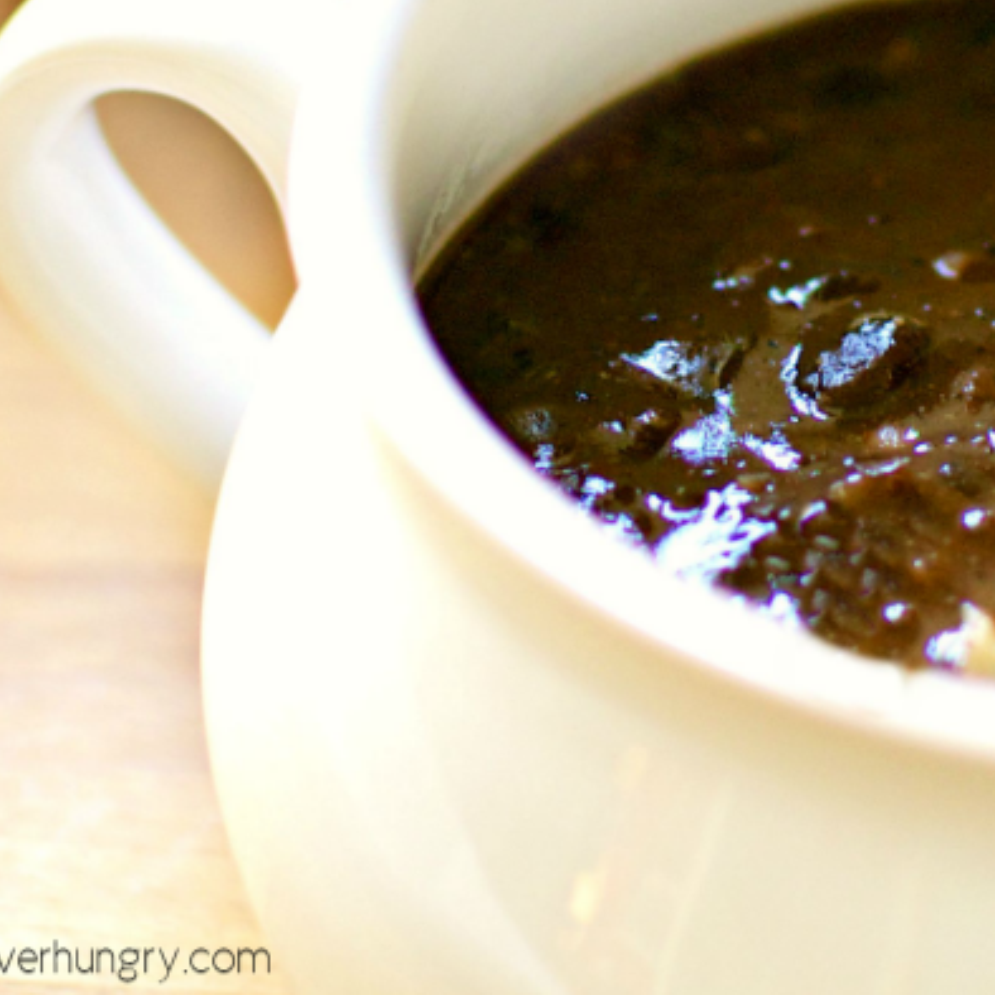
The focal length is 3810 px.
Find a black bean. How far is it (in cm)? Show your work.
Location: (854, 362)
Edges: (789, 385), (925, 339)
Size in pixels = sqrt((925 - 789)^2 + (385 - 339)^2) = 144 px
True size: about 1.1 cm
Distance = focal length * true size / size in pixels = 3810 * 1.1 / 144 = 29.1 cm
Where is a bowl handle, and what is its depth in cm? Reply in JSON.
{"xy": [92, 198], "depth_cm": 30.7}
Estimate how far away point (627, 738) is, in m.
0.244
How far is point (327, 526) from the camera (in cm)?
26.8
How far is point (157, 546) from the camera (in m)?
0.352
